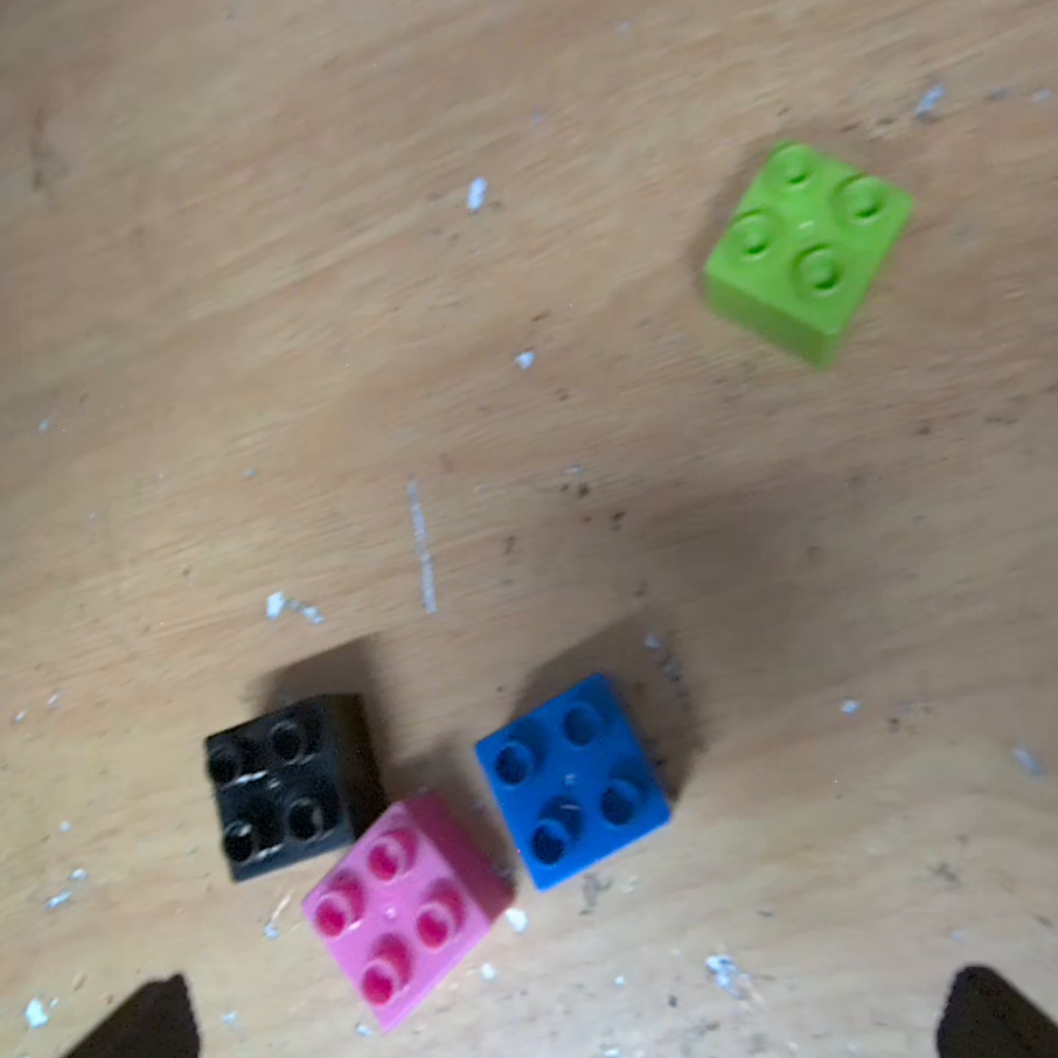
What's the grasp width for the black brick at (290, 785)? Give it in centimeters.
=> Around 3.6 cm, I'd say.
Give me the direct distance from the dark blue brick at (572, 779) to the green brick at (809, 253). Give it in centimeters.
=> Around 11.0 cm.
The dark blue brick at (572, 779) — depth? Give it in centimeters.
=> Roughly 16.0 cm.
